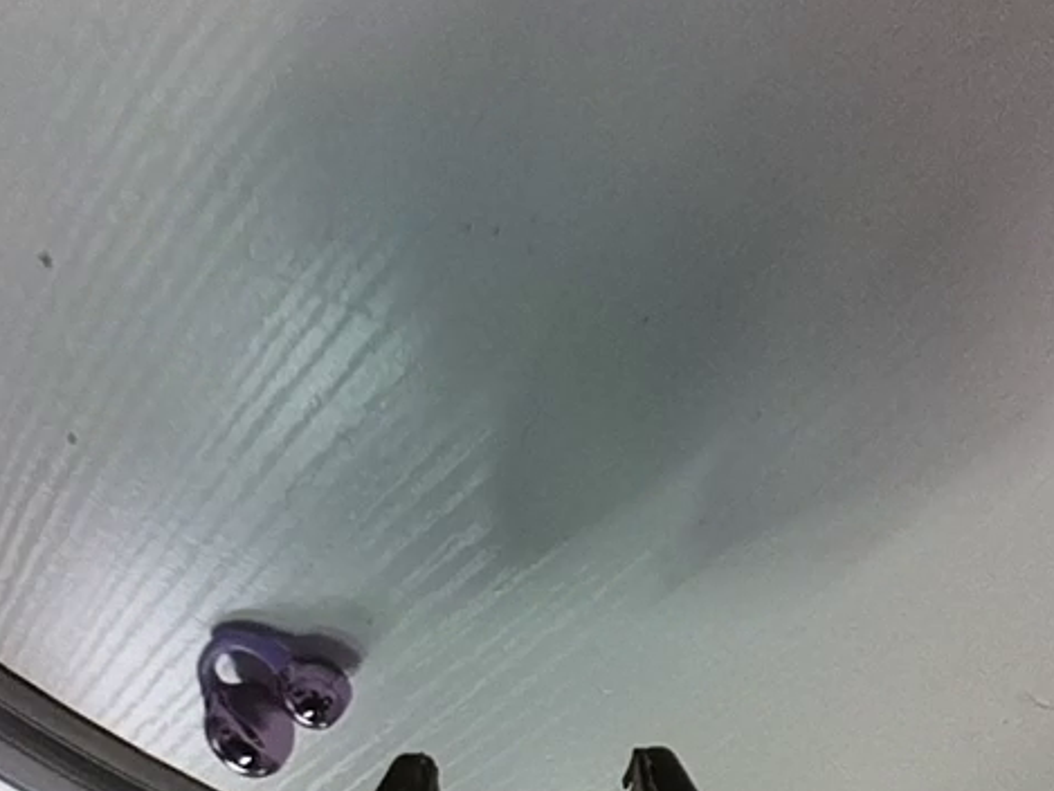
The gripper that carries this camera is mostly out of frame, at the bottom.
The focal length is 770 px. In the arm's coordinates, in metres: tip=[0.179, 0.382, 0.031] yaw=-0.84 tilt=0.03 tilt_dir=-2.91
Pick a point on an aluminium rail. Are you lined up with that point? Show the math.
Aluminium rail: at (19, 756)
Going straight down, the gripper lands at: (535, 621)
Offset right in the picture: about -0.129 m
Offset up in the picture: about -0.057 m
Picture right, in the arm's axes = (cos(yaw), sin(yaw)) = (cos(-0.84), sin(-0.84)) = (0.667, -0.745)
Picture up, in the arm's axes = (-sin(yaw), cos(yaw)) = (0.745, 0.667)
Move = offset right * picture right + offset up * picture up = -0.129 * (0.667, -0.745) + (-0.057) * (0.745, 0.667) = (-0.129, 0.058) m
Target = tip + move = (0.179, 0.382) + (-0.129, 0.058) = (0.050, 0.440) m
Distance to move = sqrt((-0.129)^2 + 0.058^2) = 0.141 m
Lined up (within 0.02 m)? 0.141 >= 0.02, so no
